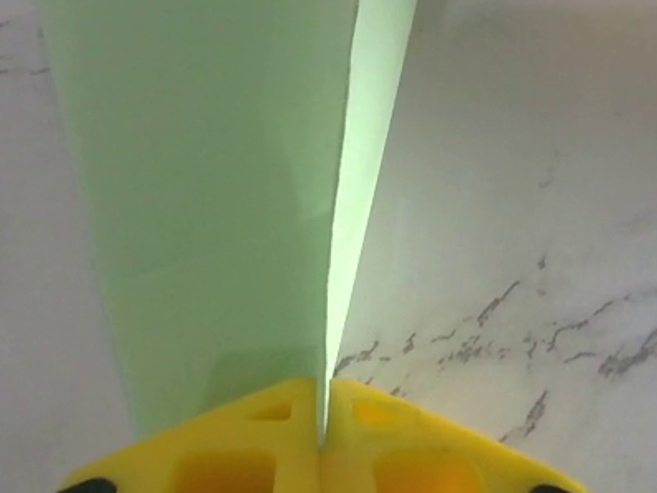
* **real distance the spot at pixel (608, 143) to the spot at pixel (73, 40):** 98 millimetres.
* **dist the spot at pixel (641, 124) to the spot at pixel (88, 239):** 99 millimetres.
* **the spot at pixel (608, 143) z-depth:** 116 millimetres.
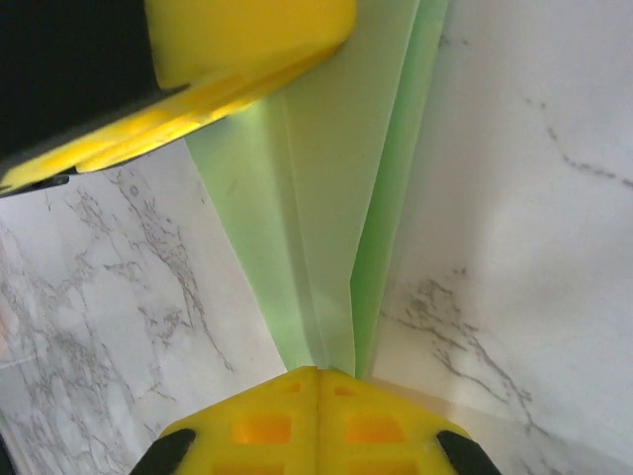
* **real distance the spot at pixel (348, 54) to the spot at pixel (49, 171):** 57 millimetres.
* **dist the spot at pixel (480, 65) to the spot at pixel (309, 22):** 30 millimetres.
* **the spot at pixel (49, 171) z-depth:** 62 millimetres.
